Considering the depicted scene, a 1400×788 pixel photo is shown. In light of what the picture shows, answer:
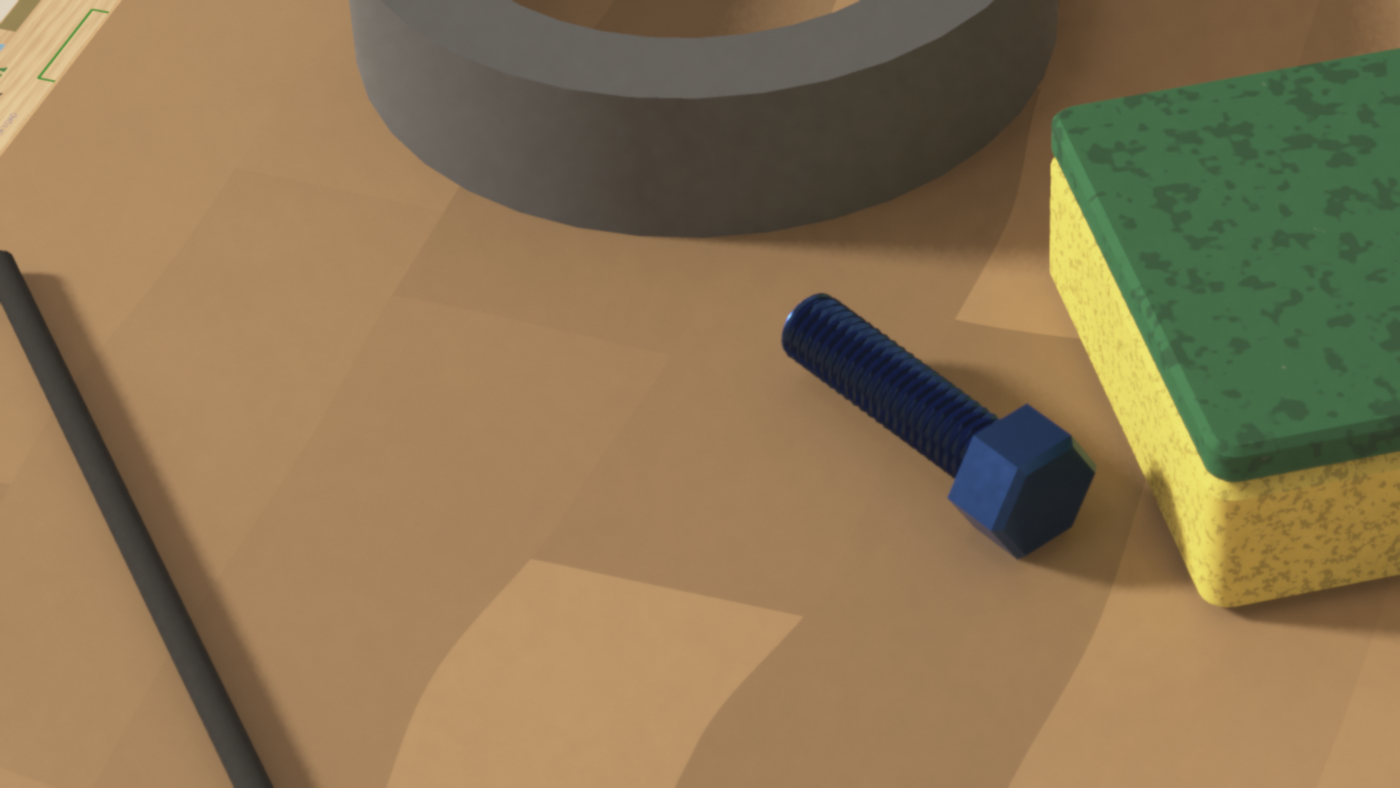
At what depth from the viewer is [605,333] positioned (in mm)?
570

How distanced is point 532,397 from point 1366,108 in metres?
0.116

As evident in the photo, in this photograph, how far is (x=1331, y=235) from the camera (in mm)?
535

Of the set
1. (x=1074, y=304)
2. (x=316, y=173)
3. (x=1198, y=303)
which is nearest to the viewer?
(x=1198, y=303)

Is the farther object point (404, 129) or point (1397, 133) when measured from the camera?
point (404, 129)

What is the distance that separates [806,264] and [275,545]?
8.7 centimetres

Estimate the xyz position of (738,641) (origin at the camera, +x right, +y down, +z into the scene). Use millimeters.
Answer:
(5, 31, 525)

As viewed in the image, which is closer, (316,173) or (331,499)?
(331,499)

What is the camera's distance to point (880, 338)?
55.0cm

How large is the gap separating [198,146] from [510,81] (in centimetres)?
5.5

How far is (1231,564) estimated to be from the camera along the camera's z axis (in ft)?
1.700

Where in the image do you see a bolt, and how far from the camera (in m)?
(983, 452), 0.527 m

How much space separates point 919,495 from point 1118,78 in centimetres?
9.2

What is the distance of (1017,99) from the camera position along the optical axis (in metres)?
0.600

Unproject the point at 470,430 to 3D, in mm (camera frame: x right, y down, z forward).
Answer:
(-30, 5, 557)

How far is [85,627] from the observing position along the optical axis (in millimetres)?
532

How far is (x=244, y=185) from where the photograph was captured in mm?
598

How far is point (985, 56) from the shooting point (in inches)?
23.10
